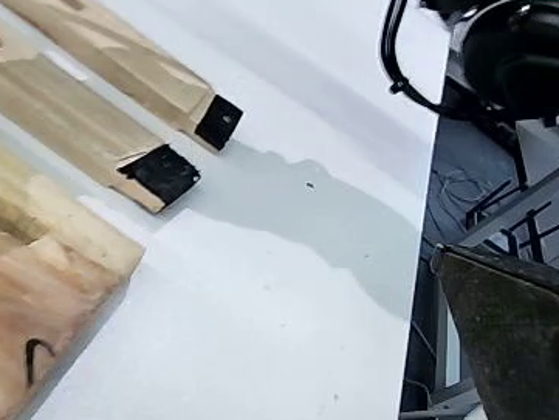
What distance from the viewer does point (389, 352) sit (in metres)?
0.274

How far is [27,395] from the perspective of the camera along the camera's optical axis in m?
0.137

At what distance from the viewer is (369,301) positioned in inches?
11.46

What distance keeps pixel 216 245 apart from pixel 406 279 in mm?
139

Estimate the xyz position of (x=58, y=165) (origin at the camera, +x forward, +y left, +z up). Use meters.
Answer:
(0.223, 0.111, 0.023)

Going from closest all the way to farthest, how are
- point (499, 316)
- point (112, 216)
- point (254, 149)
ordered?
point (499, 316) < point (112, 216) < point (254, 149)

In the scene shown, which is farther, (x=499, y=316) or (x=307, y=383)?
(x=307, y=383)

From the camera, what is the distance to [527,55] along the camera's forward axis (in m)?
0.248

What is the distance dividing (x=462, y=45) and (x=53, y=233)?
0.741 feet

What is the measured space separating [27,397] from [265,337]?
4.74 inches

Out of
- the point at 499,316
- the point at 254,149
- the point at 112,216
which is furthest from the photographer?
the point at 254,149

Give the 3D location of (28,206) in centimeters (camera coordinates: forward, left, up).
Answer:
(17.8, 10.1, 0.1)

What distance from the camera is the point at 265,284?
10.06 inches

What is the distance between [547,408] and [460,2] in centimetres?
24.0

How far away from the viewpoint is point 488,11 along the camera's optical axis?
251 mm

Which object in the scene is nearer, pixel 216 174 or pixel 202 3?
pixel 216 174

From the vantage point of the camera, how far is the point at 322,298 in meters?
0.272

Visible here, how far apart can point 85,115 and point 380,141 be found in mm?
260

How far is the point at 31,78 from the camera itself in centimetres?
23.4

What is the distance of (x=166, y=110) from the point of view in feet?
0.940

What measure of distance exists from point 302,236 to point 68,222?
0.150m

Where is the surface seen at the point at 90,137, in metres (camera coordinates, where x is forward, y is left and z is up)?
(0.234, 0.098, 0.038)

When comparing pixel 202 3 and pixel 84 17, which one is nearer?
pixel 84 17
